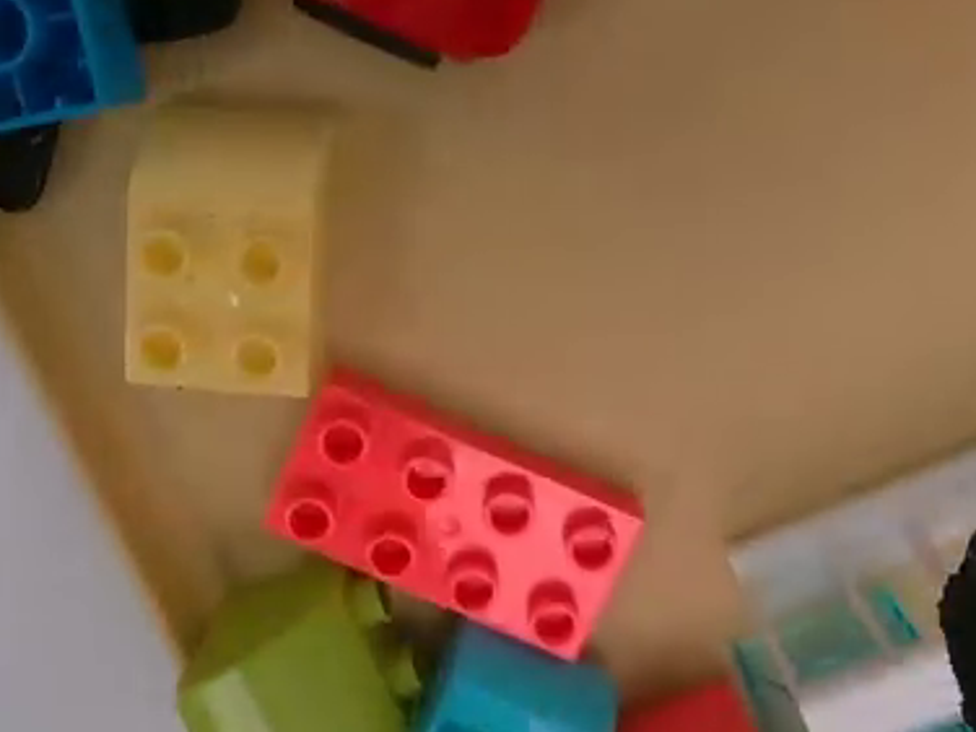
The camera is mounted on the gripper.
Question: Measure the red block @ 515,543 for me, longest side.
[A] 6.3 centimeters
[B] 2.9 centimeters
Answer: A

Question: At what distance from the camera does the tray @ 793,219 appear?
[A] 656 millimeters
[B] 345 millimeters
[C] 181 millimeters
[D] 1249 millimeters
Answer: C

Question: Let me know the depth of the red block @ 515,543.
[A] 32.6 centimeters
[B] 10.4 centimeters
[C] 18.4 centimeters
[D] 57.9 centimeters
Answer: C

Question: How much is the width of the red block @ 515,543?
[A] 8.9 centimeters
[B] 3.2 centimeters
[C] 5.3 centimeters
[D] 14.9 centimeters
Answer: B

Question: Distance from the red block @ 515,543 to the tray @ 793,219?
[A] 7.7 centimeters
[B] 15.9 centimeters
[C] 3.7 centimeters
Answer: A

